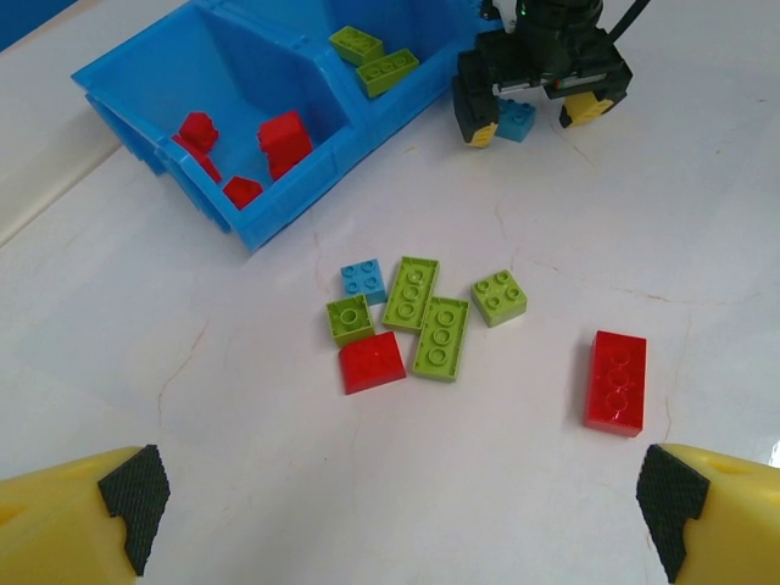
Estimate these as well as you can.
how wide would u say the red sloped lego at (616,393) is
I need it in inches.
around 1.3 inches

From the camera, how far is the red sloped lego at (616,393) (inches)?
around 12.0 inches

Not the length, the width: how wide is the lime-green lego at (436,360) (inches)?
around 1.3 inches

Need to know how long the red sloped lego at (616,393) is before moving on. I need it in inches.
around 2.6 inches

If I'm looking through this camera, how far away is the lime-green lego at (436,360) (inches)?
around 13.8 inches

